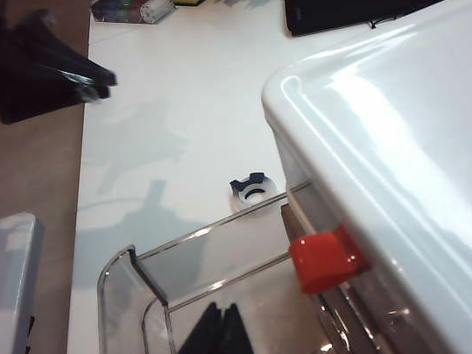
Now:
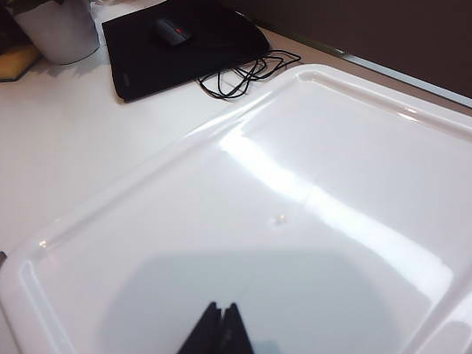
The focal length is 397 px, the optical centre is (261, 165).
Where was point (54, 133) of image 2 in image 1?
[225, 55]
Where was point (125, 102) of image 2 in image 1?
[293, 36]
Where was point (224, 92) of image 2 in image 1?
hidden
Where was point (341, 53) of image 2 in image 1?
out of view
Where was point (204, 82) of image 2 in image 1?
[377, 25]
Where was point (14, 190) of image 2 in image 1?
[186, 98]
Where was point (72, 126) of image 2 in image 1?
[241, 51]
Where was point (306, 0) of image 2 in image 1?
out of view
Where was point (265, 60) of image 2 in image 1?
hidden
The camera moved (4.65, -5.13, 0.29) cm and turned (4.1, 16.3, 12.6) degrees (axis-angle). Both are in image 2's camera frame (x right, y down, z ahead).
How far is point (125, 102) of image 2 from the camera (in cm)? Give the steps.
In image 1: (293, 36)
Lens distortion: small
Without the rotation = (293, 36) rotated by (-4.1, -16.3, -12.6) degrees = (154, 72)
Shift in y = 72 - 102 = -30 px
Pixels from centre = 72 - 165 = -93 px
Depth = (focal length * move down - pixels from centre * move ahead) / shift = (397 * (-5.13) - (-93) * 0.29) / (-30) = (-2036.61 - (-26.97)) / (-30) = -2009.64 / (-30) = 67.0 cm
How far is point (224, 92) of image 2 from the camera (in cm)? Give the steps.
In image 1: hidden, so can't triangulate
Depth ≈ 64.6 cm
